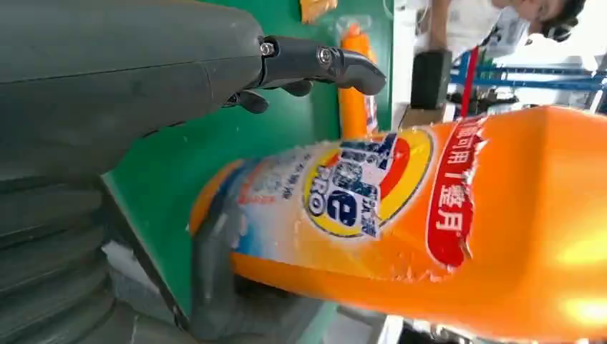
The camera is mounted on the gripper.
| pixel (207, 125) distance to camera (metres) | 0.348 |
